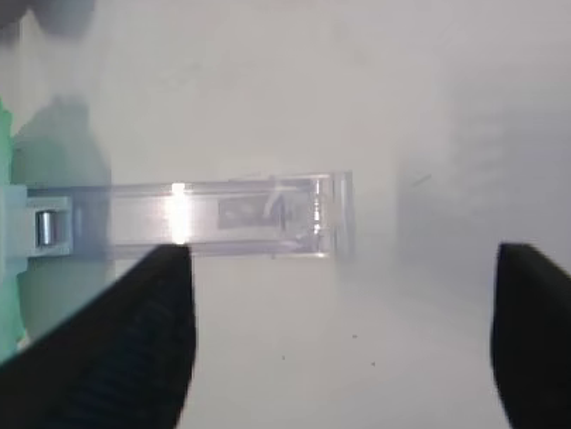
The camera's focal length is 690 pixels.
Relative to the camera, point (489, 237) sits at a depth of 31.4 centimetres.
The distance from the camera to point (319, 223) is 32.1 centimetres.
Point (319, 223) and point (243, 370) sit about 7.5 centimetres from each other.
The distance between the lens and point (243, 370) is 32.8 centimetres.
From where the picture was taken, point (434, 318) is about 31.8 centimetres away.
